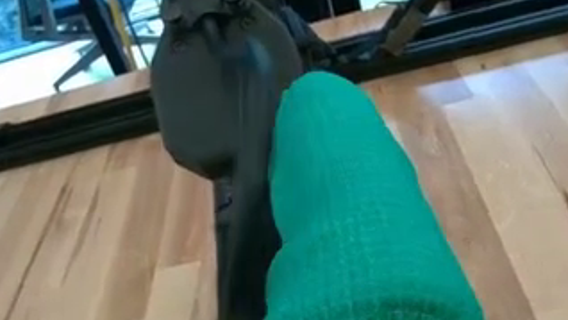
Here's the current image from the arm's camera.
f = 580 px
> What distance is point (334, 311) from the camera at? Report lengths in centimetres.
It's about 8 cm away.
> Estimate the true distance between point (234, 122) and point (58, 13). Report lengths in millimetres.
Straight line: 2764 mm.
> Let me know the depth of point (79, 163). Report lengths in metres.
Its depth is about 0.65 m.
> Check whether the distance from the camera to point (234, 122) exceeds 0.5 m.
nope
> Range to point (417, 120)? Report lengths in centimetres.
It's 54 cm away.
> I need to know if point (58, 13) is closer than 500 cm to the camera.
yep
